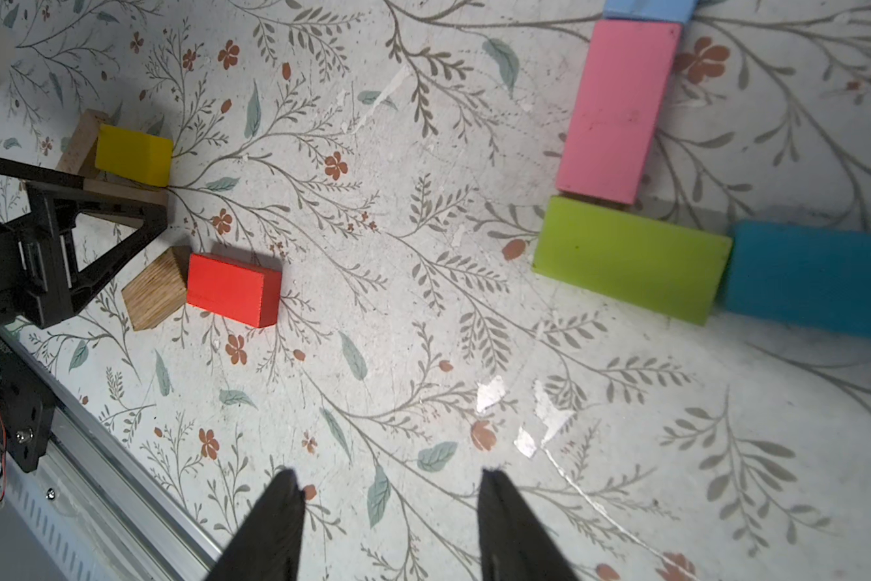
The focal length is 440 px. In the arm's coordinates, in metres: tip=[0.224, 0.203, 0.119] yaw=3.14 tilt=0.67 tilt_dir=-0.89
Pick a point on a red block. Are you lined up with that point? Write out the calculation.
Red block: pixel (232, 289)
Spot straight below the gripper: (507, 376)
Error right in the picture ≈ -0.151 m
Error up in the picture ≈ 0.032 m
Picture right, in the arm's axes = (cos(yaw), sin(yaw)) = (cos(3.14), sin(3.14)) = (-1.000, 0.002)
Picture up, in the arm's axes = (-sin(yaw), cos(yaw)) = (-0.002, -1.000)
Move = error right × picture right + error up × picture up = -0.151 × (-1.000, 0.002) + 0.032 × (-0.002, -1.000) = (0.151, -0.032) m
New position = tip + move = (0.224, 0.203) + (0.151, -0.032) = (0.375, 0.171) m
Length of the move = √(0.151² + (-0.032)²) = 0.154 m
Lined up (within 0.02 m)? 0.154 ≥ 0.02, so no
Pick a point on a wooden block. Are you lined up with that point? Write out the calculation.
Wooden block: pixel (632, 47)
Spot straight below the gripper: (507, 376)
Error right in the picture ≈ 0.049 m
Error up in the picture ≈ 0.121 m
Picture right, in the arm's axes = (cos(yaw), sin(yaw)) = (cos(3.14), sin(3.14)) = (-1.000, 0.002)
Picture up, in the arm's axes = (-sin(yaw), cos(yaw)) = (-0.002, -1.000)
Move = error right × picture right + error up × picture up = 0.049 × (-1.000, 0.002) + 0.121 × (-0.002, -1.000) = (-0.049, -0.121) m
New position = tip + move = (0.224, 0.203) + (-0.049, -0.121) = (0.175, 0.082) m
Length of the move = √((-0.049)² + (-0.121)²) = 0.131 m
Lined up (within 0.02 m)? 0.131 ≥ 0.02, so no
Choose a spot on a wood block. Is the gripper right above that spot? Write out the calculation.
Wood block: pixel (645, 261)
Spot straight below the gripper: (507, 376)
Error right in the picture ≈ 0.053 m
Error up in the picture ≈ 0.048 m
Picture right, in the arm's axes = (cos(yaw), sin(yaw)) = (cos(3.14), sin(3.14)) = (-1.000, 0.002)
Picture up, in the arm's axes = (-sin(yaw), cos(yaw)) = (-0.002, -1.000)
Move = error right × picture right + error up × picture up = 0.053 × (-1.000, 0.002) + 0.048 × (-0.002, -1.000) = (-0.053, -0.048) m
New position = tip + move = (0.224, 0.203) + (-0.053, -0.048) = (0.171, 0.155) m
Length of the move = √((-0.053)² + (-0.048)²) = 0.072 m
Lined up (within 0.02 m)? 0.072 ≥ 0.02, so no
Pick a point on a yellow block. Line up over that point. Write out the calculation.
Yellow block: pixel (132, 152)
Spot straight below the gripper: (507, 376)
Error right in the picture ≈ -0.240 m
Error up in the picture ≈ 0.113 m
Picture right, in the arm's axes = (cos(yaw), sin(yaw)) = (cos(3.14), sin(3.14)) = (-1.000, 0.002)
Picture up, in the arm's axes = (-sin(yaw), cos(yaw)) = (-0.002, -1.000)
Move = error right × picture right + error up × picture up = -0.240 × (-1.000, 0.002) + 0.113 × (-0.002, -1.000) = (0.240, -0.113) m
New position = tip + move = (0.224, 0.203) + (0.240, -0.113) = (0.464, 0.090) m
Length of the move = √(0.240² + (-0.113)²) = 0.265 m
Lined up before moving (within 0.02 m)? 0.265 ≥ 0.02, so no
